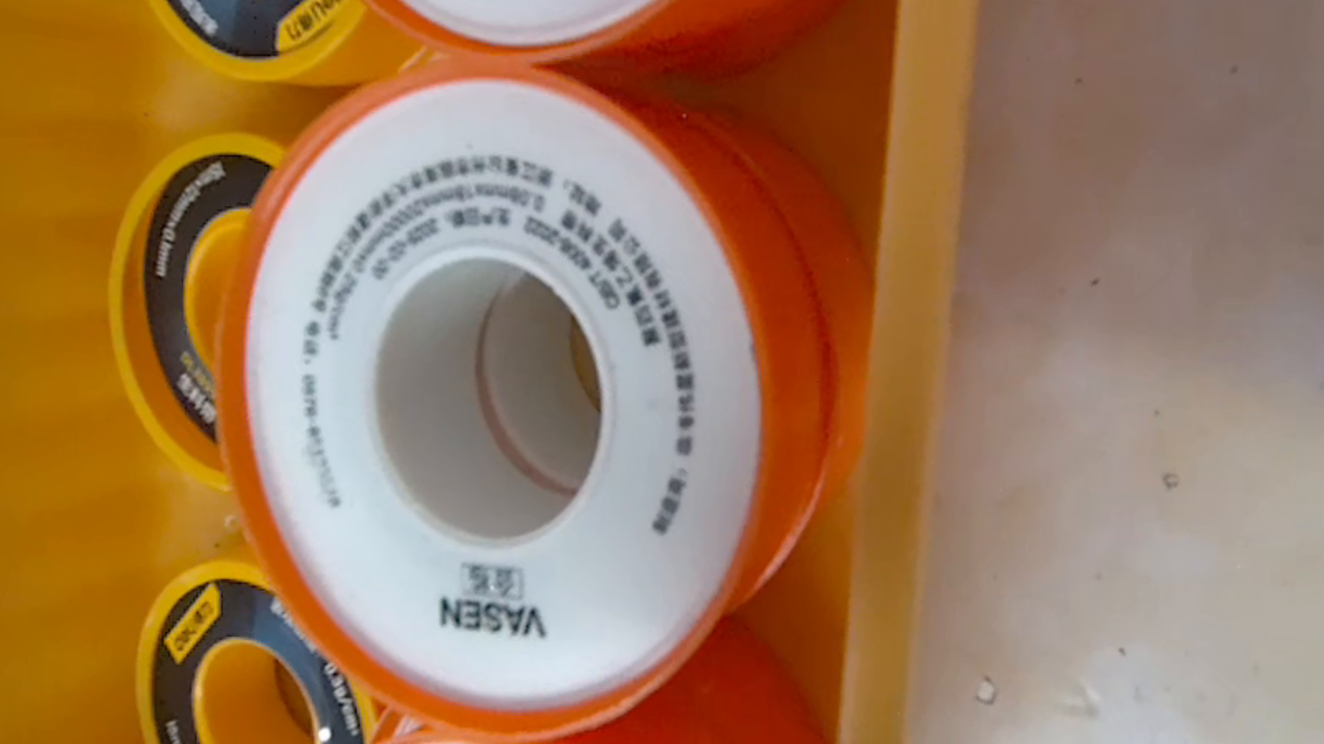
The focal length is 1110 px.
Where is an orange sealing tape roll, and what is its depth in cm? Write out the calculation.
Location: (672, 400)
Edge pixels: (454, 726), (611, 96)
Apparent size = sqrt((611 - 454)**2 + (726 - 96)**2) = 649 px
Physical size ~ 7.2 cm
Distance from the camera = focal length * physical size / apparent size = 1110 * 7.2 / 649 = 12.3 cm
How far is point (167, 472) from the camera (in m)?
0.21
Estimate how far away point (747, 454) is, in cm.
12.0
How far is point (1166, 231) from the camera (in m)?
0.15
